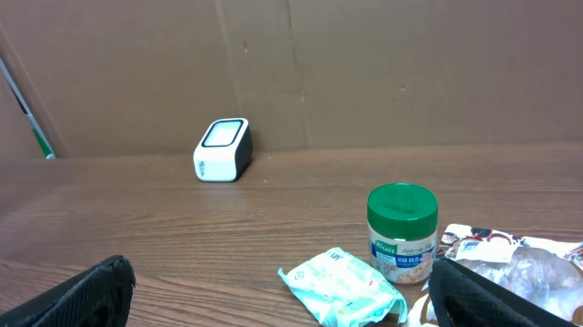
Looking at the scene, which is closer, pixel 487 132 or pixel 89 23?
pixel 487 132

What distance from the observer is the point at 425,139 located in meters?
0.58

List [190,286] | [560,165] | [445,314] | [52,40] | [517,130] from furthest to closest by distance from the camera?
1. [52,40]
2. [517,130]
3. [560,165]
4. [190,286]
5. [445,314]

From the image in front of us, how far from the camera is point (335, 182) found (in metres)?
0.51

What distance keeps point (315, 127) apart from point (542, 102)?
15.55 inches

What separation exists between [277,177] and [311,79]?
204 mm

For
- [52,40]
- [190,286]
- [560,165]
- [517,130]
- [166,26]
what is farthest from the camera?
[52,40]

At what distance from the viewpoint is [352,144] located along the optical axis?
2.058ft

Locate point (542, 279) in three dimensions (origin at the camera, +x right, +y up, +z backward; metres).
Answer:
(0.208, -0.096, -0.248)

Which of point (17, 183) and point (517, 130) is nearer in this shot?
point (517, 130)

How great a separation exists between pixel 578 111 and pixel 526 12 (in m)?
0.19

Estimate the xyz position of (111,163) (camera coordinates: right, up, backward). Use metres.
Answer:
(-0.470, 0.000, -0.769)

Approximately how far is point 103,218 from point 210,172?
0.20m

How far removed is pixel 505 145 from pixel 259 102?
475 millimetres

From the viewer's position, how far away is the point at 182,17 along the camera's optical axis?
0.60 m

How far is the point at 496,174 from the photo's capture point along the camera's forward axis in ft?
1.50

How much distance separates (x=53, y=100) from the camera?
814 mm

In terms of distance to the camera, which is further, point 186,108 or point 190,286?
point 186,108

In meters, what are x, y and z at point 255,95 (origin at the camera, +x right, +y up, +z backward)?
(-0.075, 0.146, -0.637)

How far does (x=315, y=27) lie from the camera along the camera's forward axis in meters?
0.54

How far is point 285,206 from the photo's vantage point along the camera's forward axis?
46.5 centimetres

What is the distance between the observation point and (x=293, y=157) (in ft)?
2.07
